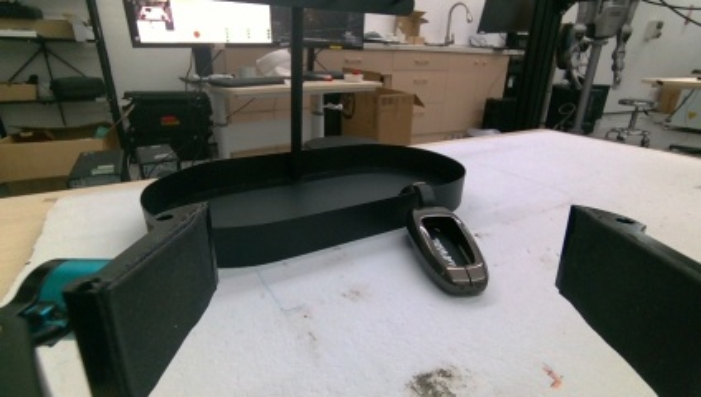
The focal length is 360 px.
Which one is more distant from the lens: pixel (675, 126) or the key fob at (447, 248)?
As for pixel (675, 126) and the key fob at (447, 248), the farther away is pixel (675, 126).
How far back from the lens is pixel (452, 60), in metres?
The camera sees pixel (452, 60) at a depth of 3.01 metres.
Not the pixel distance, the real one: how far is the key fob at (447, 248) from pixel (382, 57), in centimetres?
The vector from the key fob at (447, 248) to pixel (382, 57) has a length of 264 centimetres.
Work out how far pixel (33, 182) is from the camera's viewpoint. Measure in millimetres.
Looking through the camera, pixel (33, 182) is about 1946 millimetres away.
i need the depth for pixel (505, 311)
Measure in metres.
The z-distance from the camera to pixel (505, 311) is 0.20 metres.
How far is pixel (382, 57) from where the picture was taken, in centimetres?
The depth of pixel (382, 57) is 265 centimetres.
